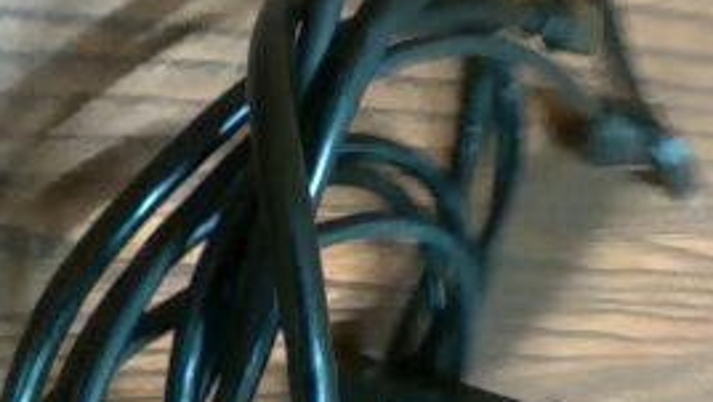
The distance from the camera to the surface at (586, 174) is 23.4 centimeters.
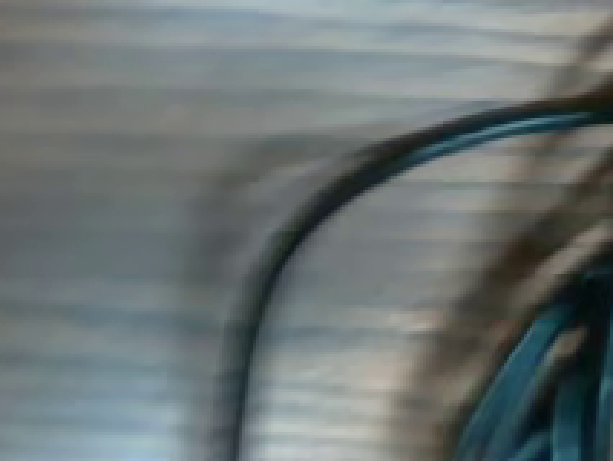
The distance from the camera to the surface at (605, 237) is 18.0 centimeters.
